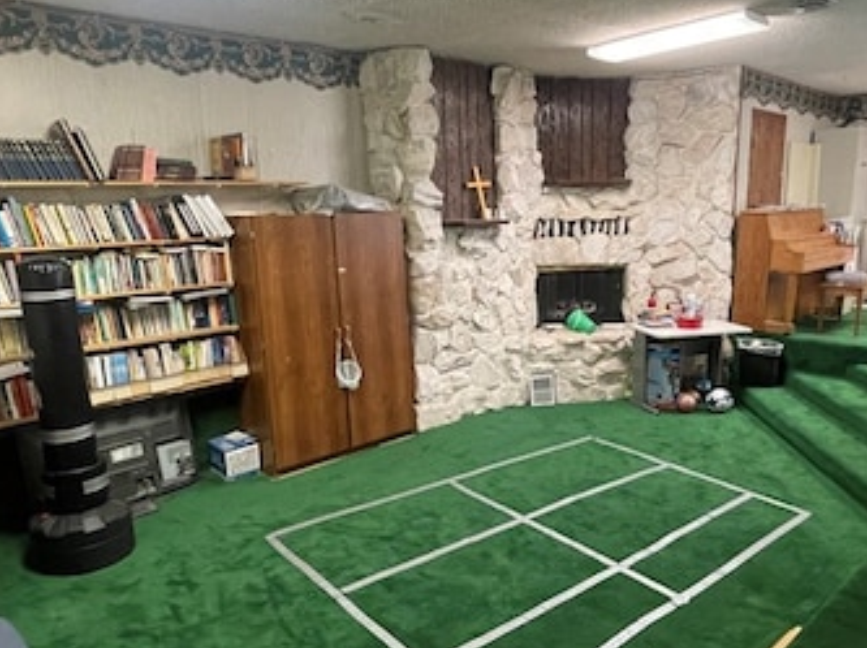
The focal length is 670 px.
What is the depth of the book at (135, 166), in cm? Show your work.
Endpoints: (110, 163), (157, 163)
Physical size ≈ 26.4 cm
Apparent size = 157 − 110 = 47 px
Depth = focal length × physical size ÷ apparent size = 670 × 26.4 ÷ 47 = 376.3 cm
